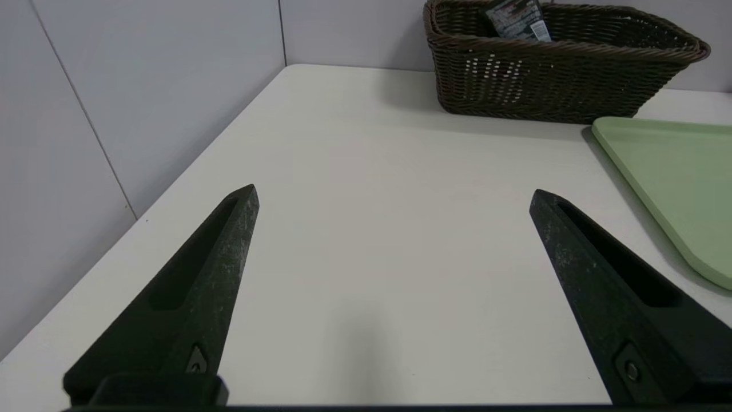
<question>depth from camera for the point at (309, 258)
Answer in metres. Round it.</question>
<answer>Roughly 0.27 metres.</answer>
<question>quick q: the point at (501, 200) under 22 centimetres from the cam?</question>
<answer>No.</answer>
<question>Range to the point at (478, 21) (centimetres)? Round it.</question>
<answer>Roughly 53 centimetres.</answer>
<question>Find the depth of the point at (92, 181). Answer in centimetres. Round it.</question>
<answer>Roughly 26 centimetres.</answer>
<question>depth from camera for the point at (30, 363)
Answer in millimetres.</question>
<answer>Roughly 204 millimetres.</answer>
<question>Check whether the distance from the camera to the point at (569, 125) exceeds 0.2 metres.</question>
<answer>Yes.</answer>
